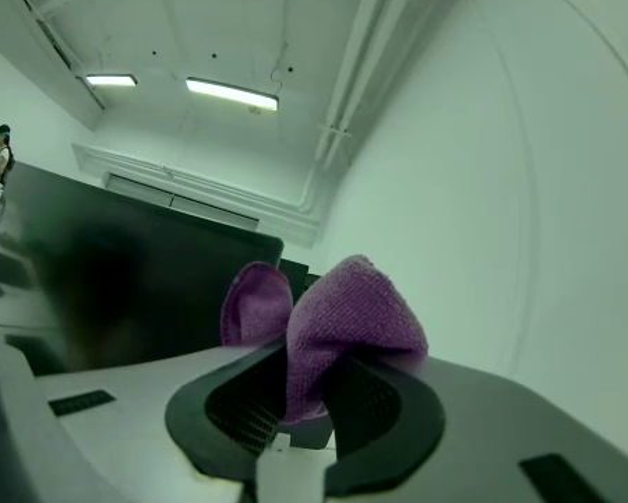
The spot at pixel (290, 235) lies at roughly 361.7 cm from the camera.
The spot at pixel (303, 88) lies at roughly 230.9 cm from the camera.
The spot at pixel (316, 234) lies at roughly 366.3 cm from the camera.
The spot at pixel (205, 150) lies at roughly 327.7 cm from the camera.
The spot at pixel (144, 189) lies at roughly 343.1 cm from the camera.
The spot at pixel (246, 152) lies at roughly 338.5 cm from the camera.
